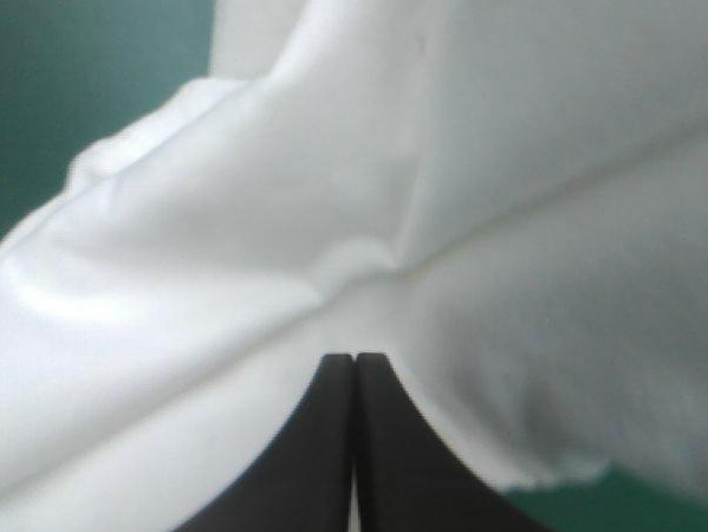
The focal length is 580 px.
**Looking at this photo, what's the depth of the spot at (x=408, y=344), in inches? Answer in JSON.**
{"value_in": 7}

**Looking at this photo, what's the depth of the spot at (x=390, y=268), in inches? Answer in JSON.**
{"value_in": 7}

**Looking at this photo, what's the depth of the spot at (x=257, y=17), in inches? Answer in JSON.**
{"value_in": 6}

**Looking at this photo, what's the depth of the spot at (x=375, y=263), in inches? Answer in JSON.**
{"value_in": 7}

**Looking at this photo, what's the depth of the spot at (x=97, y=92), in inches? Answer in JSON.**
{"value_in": 6}

